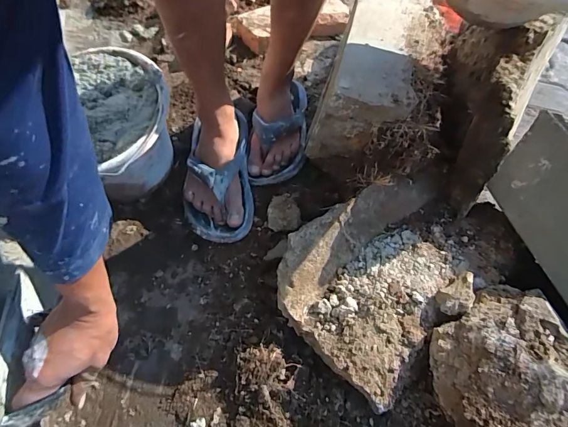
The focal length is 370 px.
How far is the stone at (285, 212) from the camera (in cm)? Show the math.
Edges: (285, 193), (285, 232)
Real size ≈ 6.4 cm
Size in the image = 232 - 193 = 39 px
Distance from the camera = focal length · real size / size in the image = 370 · 6.4 / 39 = 60.7 cm
